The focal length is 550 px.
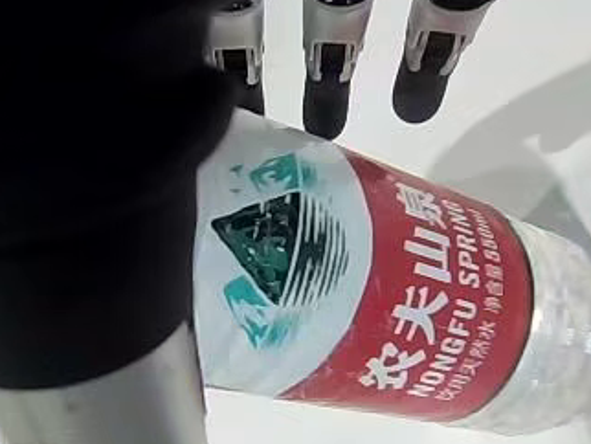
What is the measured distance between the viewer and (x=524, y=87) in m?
0.193

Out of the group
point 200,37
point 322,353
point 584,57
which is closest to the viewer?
point 200,37

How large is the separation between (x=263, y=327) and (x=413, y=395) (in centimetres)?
4.5

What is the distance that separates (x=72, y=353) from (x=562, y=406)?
12.7 cm

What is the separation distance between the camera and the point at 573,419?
0.141 metres

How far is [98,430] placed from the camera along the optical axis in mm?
62

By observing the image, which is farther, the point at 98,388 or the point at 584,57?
the point at 584,57

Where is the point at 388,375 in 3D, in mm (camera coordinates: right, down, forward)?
(20, 33, 120)

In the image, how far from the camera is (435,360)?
0.123 m

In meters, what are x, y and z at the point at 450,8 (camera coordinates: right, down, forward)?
(0.029, -0.040, 0.112)

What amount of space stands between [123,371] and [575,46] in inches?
6.80

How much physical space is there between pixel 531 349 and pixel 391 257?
1.81 inches

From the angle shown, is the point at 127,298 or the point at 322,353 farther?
the point at 322,353

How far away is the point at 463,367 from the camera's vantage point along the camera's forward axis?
126 mm

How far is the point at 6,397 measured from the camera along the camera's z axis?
0.058 m

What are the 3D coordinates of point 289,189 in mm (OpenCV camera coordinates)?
(-1, -6, 106)

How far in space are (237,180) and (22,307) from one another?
54mm

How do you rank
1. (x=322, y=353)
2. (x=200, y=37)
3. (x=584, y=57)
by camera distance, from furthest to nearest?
1. (x=584, y=57)
2. (x=322, y=353)
3. (x=200, y=37)

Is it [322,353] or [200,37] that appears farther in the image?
[322,353]

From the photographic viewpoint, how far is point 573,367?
138mm

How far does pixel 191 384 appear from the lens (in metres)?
0.070

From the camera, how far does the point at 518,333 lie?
0.428 feet
